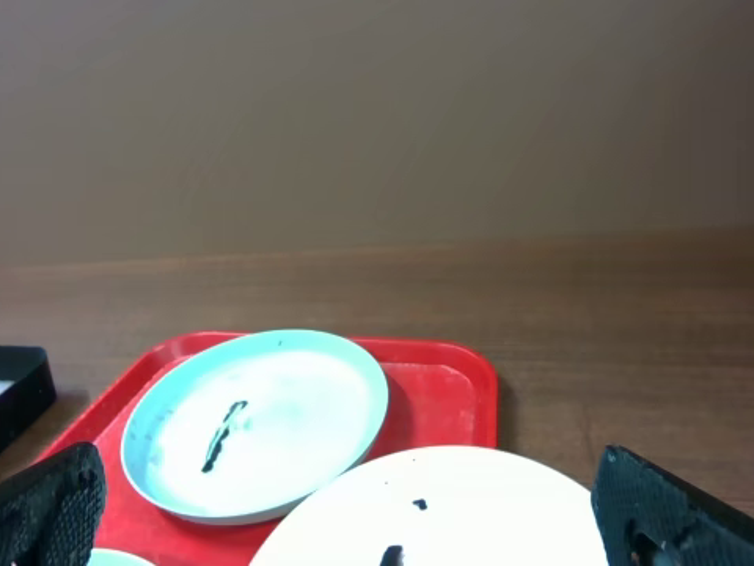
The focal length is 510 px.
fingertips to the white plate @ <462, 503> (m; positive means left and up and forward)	[-0.061, -0.152, 0.128]
